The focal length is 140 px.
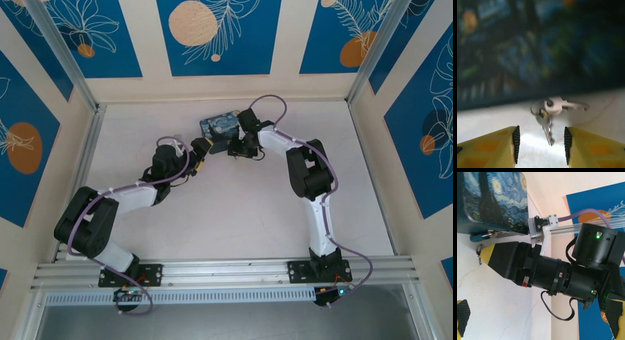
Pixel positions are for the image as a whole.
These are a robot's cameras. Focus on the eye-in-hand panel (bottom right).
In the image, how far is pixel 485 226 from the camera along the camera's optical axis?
179 mm

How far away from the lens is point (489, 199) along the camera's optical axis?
17.6 cm

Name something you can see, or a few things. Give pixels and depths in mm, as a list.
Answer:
- small bluish padlock [480,237]: 227 mm
- starry-night box [491,200]: 182 mm

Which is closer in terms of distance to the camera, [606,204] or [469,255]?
[469,255]

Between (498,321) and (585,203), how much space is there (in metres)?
0.578

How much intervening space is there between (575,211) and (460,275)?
608 millimetres

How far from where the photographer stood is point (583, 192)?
0.556m

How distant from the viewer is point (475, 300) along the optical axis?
23.6 cm

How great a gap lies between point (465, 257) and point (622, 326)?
226 millimetres

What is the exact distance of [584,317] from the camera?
679 mm

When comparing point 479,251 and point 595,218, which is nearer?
point 479,251

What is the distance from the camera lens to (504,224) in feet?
0.682

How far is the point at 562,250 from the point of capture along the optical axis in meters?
0.815

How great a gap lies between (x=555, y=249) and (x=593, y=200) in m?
0.337

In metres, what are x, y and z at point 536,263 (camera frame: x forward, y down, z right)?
(0.208, 0.011, -0.006)

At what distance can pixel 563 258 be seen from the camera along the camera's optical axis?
797mm

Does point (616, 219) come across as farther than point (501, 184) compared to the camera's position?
Yes

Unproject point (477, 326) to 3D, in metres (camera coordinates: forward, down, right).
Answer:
(0.237, 0.124, -0.112)
